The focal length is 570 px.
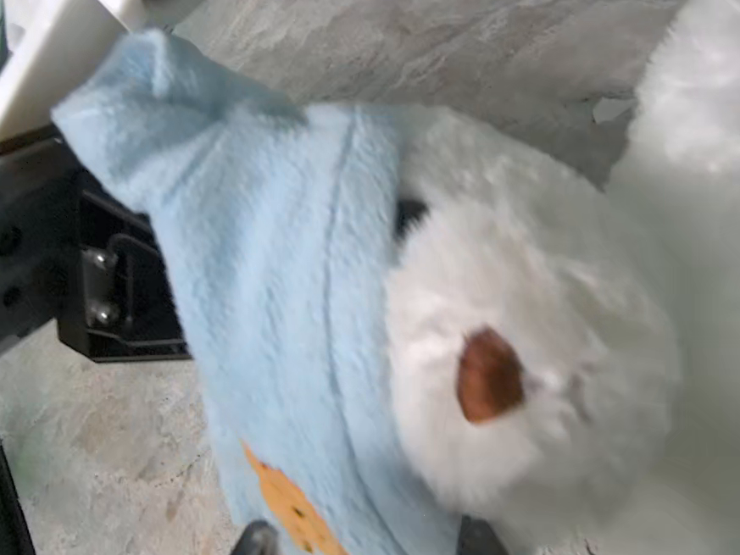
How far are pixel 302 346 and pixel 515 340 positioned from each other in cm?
4.2

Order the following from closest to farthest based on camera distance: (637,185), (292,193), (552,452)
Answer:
1. (552,452)
2. (292,193)
3. (637,185)

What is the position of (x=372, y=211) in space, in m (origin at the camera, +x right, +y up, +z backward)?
(0.001, 0.013, -0.112)

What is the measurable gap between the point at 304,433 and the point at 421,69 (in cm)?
30.8

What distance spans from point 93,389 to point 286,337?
15.24 inches

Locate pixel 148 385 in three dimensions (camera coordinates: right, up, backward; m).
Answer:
(-0.155, -0.069, -0.407)

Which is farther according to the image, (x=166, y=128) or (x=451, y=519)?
(x=166, y=128)

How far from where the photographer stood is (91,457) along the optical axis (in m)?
0.412

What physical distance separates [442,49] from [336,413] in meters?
0.313

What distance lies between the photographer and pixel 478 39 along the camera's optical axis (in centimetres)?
35.6

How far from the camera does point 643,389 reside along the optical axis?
0.101 meters

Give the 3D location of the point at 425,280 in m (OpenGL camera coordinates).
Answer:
(0.010, 0.000, -0.102)

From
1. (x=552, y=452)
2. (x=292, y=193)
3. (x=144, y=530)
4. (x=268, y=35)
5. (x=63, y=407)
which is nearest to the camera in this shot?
(x=552, y=452)

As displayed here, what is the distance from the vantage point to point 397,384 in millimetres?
104

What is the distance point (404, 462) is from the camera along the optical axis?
0.106 m

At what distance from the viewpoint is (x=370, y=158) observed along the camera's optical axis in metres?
0.118

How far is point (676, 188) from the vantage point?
0.152m

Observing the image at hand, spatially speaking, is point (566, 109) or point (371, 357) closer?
point (371, 357)

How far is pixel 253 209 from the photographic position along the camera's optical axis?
0.125 metres

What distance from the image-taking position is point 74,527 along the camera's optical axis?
0.392 meters

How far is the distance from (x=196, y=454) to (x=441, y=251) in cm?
29.7

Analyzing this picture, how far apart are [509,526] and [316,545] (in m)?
0.046

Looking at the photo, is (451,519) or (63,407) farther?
(63,407)
